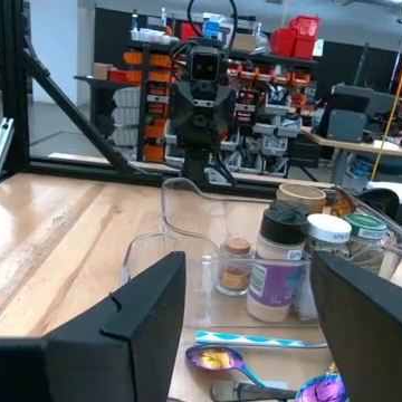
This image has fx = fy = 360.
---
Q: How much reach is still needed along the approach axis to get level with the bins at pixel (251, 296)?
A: 0.22 m.
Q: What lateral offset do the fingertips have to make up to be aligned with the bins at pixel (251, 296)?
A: Right by 0.03 m.
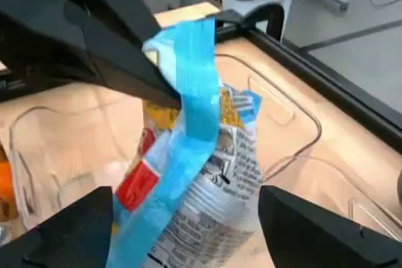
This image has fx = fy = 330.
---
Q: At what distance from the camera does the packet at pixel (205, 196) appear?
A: 0.11 m.
